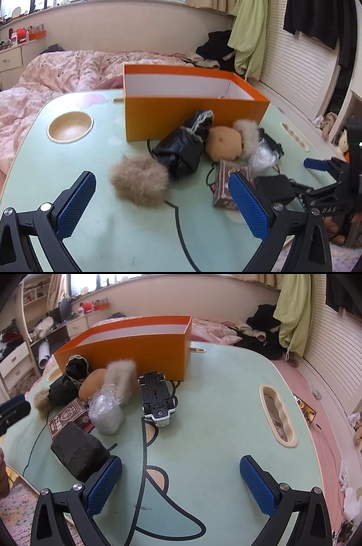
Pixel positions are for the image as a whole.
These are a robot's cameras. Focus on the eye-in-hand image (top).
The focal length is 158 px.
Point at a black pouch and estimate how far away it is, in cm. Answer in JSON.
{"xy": [183, 150], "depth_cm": 15.8}
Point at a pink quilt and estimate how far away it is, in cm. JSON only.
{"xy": [47, 84], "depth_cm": 69.6}
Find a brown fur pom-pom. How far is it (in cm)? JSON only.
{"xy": [140, 180], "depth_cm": 13.4}
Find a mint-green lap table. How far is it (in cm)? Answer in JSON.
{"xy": [116, 243], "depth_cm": 10.7}
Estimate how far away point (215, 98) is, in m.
0.19
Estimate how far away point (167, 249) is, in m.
0.11
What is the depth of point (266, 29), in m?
0.81
